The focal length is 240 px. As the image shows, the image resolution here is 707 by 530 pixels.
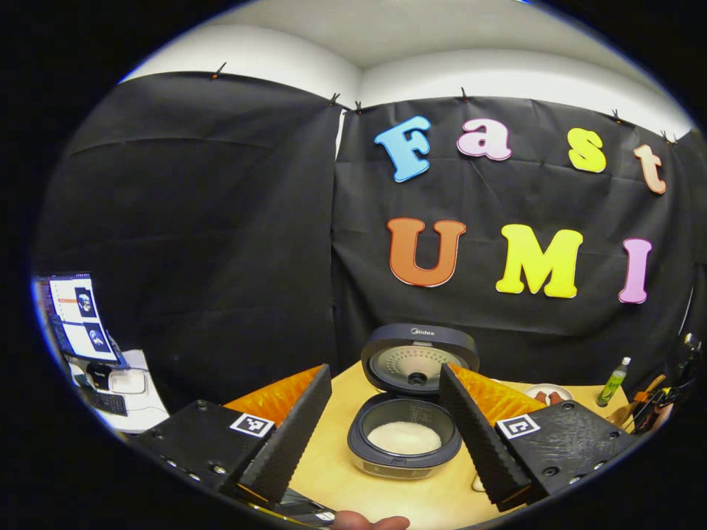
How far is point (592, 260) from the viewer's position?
513 millimetres

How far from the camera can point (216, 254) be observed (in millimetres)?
737

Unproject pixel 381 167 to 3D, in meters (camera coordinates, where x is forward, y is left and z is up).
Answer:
(0.961, -0.107, 0.493)

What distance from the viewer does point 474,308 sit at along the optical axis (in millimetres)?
786

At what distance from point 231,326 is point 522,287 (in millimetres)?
1099

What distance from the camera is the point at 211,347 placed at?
2.402ft

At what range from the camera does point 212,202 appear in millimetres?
692

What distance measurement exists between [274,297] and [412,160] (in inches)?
33.63

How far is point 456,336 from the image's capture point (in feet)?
1.057

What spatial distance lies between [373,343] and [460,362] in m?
0.156

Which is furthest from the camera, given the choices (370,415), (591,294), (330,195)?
(330,195)

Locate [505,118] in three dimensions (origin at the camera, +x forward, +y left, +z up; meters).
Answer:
(0.616, -0.565, 0.689)

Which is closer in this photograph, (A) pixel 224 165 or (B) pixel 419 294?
(A) pixel 224 165

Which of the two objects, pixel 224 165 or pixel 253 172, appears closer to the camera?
pixel 224 165

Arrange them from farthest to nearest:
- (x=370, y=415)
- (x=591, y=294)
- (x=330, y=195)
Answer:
1. (x=330, y=195)
2. (x=591, y=294)
3. (x=370, y=415)

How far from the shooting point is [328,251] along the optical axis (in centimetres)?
105.3

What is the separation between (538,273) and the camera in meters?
0.652

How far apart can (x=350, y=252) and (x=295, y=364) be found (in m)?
0.633

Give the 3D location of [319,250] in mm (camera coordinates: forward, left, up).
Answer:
(1025, 149, 71)

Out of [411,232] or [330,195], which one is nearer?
[411,232]

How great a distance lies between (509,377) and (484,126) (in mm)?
1192

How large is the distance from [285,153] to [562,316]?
130.7cm

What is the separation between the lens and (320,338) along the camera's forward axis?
1066 mm
